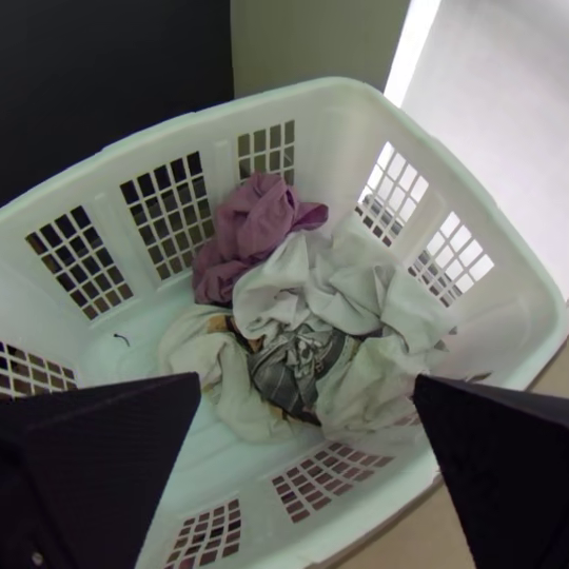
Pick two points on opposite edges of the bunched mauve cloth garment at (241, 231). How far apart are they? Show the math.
Physical size ≈ 9.1 cm
Edge pixels: (219, 205), (266, 259)
Size in the image = √((266 - 219)² + (259 - 205)²) = 72 px
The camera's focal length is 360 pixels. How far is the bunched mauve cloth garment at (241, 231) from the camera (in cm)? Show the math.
Distance from the camera = focal length · physical size / size in the image = 360 · 9.1 / 72 = 45.5 cm
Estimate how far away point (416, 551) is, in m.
0.198
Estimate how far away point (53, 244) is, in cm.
34.9
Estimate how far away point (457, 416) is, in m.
0.082
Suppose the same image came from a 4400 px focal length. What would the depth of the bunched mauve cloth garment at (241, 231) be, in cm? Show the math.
Distance from the camera = focal length · physical size / size in the image = 4400 · 9.1 / 72 = 556.1 cm
